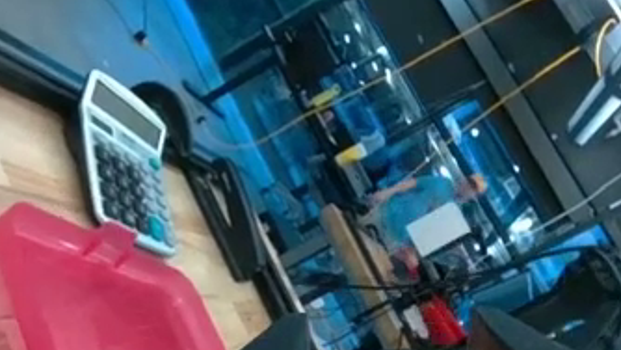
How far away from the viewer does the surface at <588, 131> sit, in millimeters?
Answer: 3670 mm
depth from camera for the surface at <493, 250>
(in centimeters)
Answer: 361.7 cm
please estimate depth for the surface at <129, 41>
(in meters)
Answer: 3.657 m
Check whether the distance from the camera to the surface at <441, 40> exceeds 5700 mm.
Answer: Nope
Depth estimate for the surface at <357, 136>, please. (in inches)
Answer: 149.1 in
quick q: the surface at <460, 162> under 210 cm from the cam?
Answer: Nope
